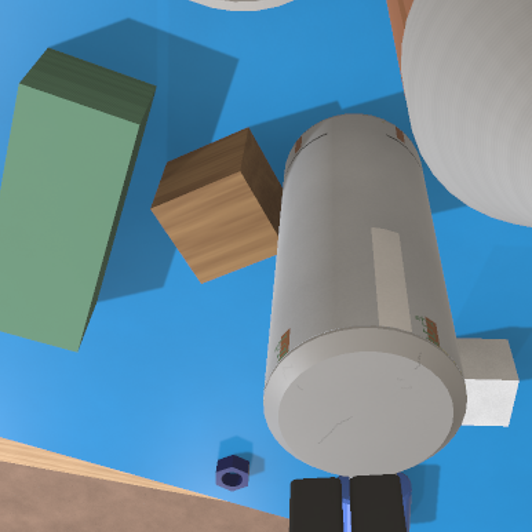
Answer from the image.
In the photo, does the block at (221, 206) appear to the left of the hand? Yes or no?
Yes.
my fingertips and the can at (360, 306): how far apart? Tell me briefly.
0.102 m.
Determine if the end effector, advanced 0.13 m along its pointing direction, would still be short of the block at (61, 197). Yes or no?
Yes.
Does the block at (61, 197) lie left or right of the jaws? Tell me briefly.
For the block at (61, 197), it's left.
Tell me which way, left or right, the TCP should go for the nut at (230, 467). Tell me briefly.
Left, I think.
